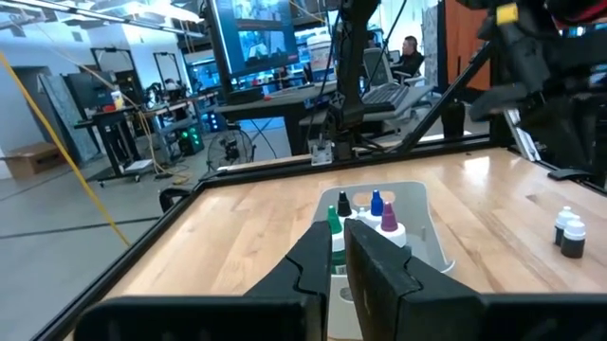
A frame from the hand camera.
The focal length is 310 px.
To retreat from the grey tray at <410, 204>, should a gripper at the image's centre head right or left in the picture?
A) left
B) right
A

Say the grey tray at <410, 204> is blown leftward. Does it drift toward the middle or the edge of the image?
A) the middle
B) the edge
A

